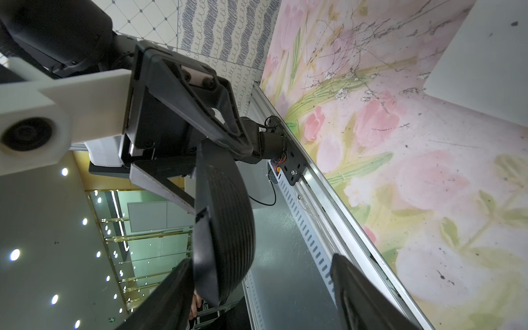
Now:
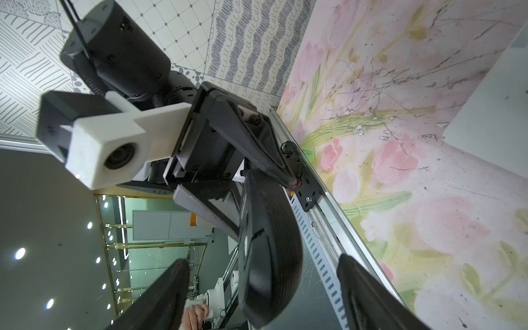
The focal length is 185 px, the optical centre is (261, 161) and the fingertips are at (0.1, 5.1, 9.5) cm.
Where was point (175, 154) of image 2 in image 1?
[124, 131]
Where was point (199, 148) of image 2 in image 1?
[146, 120]
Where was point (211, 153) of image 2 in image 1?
[165, 126]
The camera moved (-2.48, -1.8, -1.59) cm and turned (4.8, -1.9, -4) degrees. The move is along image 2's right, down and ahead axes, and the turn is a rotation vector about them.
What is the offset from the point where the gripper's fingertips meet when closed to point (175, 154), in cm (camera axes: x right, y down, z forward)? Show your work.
Match in image 1: (124, 131)
Lens distortion: small
With the camera's turn undone = (124, 131) rotated by (-4.8, 1.9, 4) degrees = (137, 138)
Parallax in x = 137 − 175 = -38 px
Pixels from centre = 137 − 261 = -124 px
Depth = (focal length × move right − pixels from centre × move ahead) / parallax = (185 × (-2.48) − (-124) × (-1.59)) / (-38) = (-458.8 − 197.16) / (-38) = -655.96 / (-38) = 17.3 cm
Right of the camera = (x − centre x) × depth / focal length = (175 − 261) × 17.3 / 185 = -8.0 cm
Down from the camera = (y − centre y) × depth / focal length = (154 − 161) × 17.3 / 185 = -0.7 cm
From the fingertips = (right, down, depth) − fingertips = (-8.0, -0.7, 17.3) − (0.1, 5.1, 9.5) = (-8.1, -5.8, 7.8) cm
Would closing now pinch that exact spot? no
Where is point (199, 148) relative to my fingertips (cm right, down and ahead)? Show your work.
Match in image 1: (146, 120)
Lens distortion: small
With the camera's turn undone = (146, 120) rotated by (-4.8, 1.9, 4) degrees = (159, 129)
Parallax in x = 159 − 199 = -40 px
Pixels from centre = 159 − 261 = -102 px
Depth = (focal length × move right − pixels from centre × move ahead) / parallax = (185 × (-2.48) − (-102) × (-1.59)) / (-40) = (-458.8 − 162.18) / (-40) = -620.98 / (-40) = 15.5 cm
Right of the camera = (x − centre x) × depth / focal length = (199 − 261) × 15.5 / 185 = -5.2 cm
Down from the camera = (y − centre y) × depth / focal length = (148 − 161) × 15.5 / 185 = -1.1 cm
From the fingertips = (right, down, depth) − fingertips = (-5.2, -1.1, 15.5) − (0.1, 5.1, 9.5) = (-5.3, -6.2, 6.0) cm
Would closing now pinch that exact spot? no
